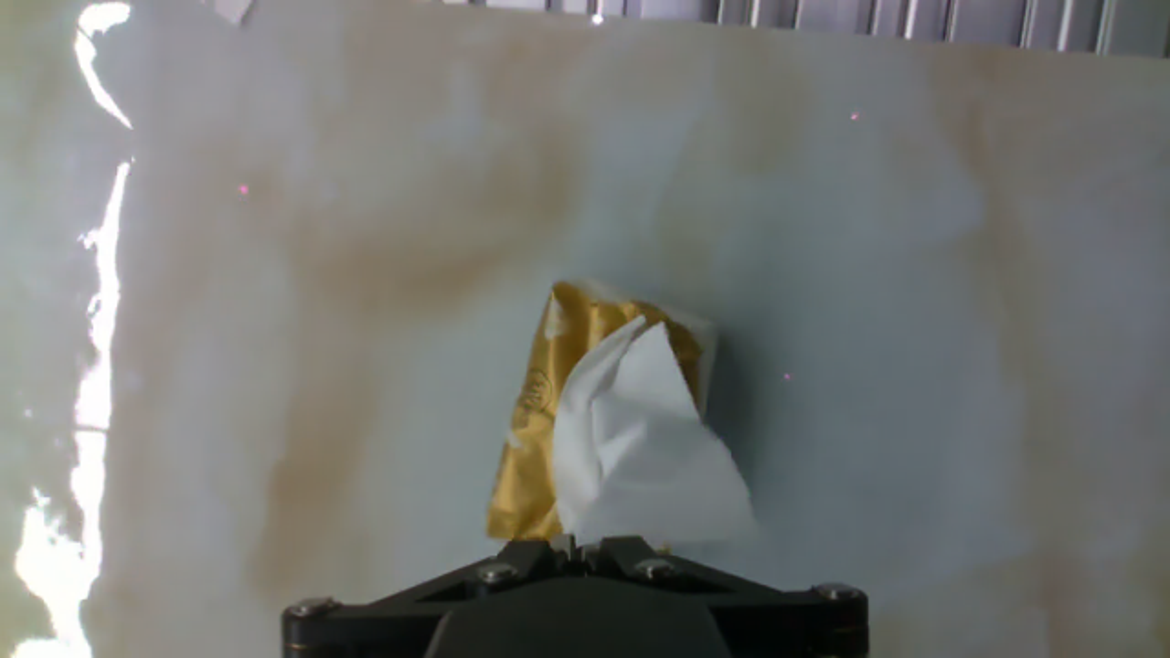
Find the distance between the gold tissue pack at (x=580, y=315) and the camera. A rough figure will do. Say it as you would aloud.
four hundred eight millimetres
